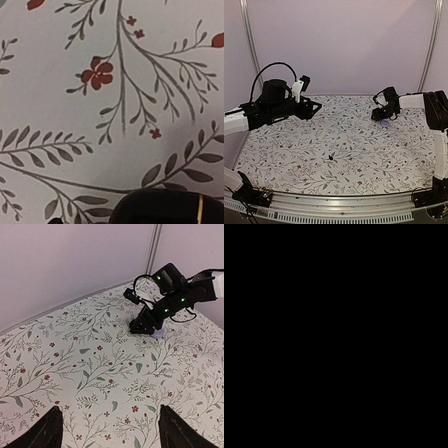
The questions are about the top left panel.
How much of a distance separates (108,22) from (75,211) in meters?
0.078

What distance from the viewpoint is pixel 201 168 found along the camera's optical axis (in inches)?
3.94

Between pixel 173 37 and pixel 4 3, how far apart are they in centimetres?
8.4

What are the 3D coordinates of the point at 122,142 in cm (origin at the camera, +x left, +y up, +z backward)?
(-0.4, -1.2, -10.8)

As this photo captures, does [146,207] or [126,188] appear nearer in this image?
[146,207]

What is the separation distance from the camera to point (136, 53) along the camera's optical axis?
10.9cm

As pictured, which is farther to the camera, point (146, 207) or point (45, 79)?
point (45, 79)

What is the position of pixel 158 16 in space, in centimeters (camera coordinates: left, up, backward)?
(-1.8, 3.8, -10.9)

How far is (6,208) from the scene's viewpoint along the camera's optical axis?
0.117 meters

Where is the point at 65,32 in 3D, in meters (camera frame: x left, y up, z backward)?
(0.021, 0.034, -0.117)

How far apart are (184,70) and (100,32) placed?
3.8 centimetres

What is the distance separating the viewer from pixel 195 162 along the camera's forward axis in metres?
0.101

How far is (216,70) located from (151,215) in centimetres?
5.9

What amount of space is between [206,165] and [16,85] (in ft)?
0.281

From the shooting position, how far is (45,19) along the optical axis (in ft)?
0.394

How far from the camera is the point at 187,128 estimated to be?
0.337 ft

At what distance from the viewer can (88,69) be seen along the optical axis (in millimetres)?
113

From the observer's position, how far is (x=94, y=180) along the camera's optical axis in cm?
10.9

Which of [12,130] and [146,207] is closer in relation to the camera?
[146,207]

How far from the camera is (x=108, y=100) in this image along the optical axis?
0.110 meters
